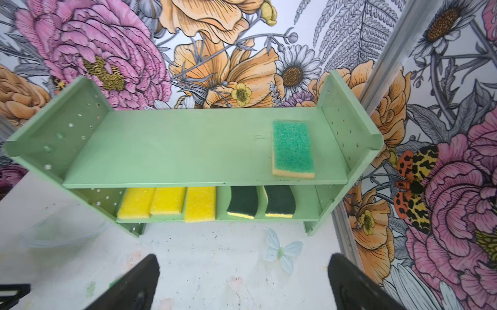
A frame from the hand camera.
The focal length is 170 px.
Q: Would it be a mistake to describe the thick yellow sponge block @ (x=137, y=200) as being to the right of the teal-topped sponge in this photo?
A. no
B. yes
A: B. yes
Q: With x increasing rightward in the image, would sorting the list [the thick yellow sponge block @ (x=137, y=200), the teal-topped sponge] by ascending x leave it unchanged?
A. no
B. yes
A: B. yes
